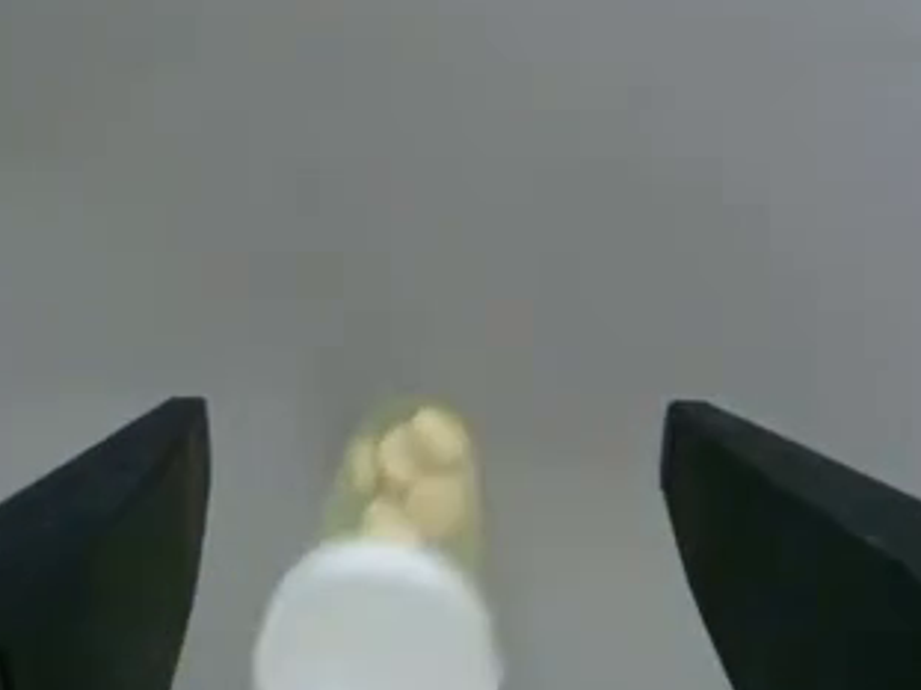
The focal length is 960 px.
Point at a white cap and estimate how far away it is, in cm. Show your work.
Position in the image: (374, 652)
Opposite edges: (254, 649), (498, 679)
Size in pixels = √((498 - 254)² + (679 - 649)²) = 246 px
True size ≈ 2.6 cm
Depth = focal length · true size / size in pixels = 960 · 2.6 / 246 = 10.1 cm
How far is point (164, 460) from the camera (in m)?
0.089
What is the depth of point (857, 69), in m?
0.130
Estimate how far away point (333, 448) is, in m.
0.161
